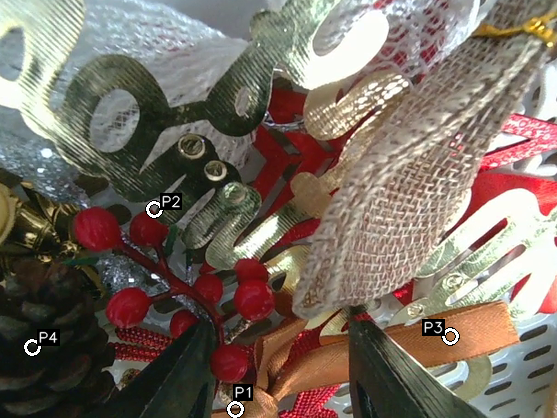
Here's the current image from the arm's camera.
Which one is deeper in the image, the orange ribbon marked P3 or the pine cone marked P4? The orange ribbon, I'd say.
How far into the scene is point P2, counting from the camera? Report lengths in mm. I'd estimate 77 millimetres.
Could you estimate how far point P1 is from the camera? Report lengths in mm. Approximately 99 millimetres.
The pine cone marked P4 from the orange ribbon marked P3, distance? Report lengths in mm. They're about 95 millimetres apart.
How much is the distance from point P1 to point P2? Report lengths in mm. It's about 61 millimetres.
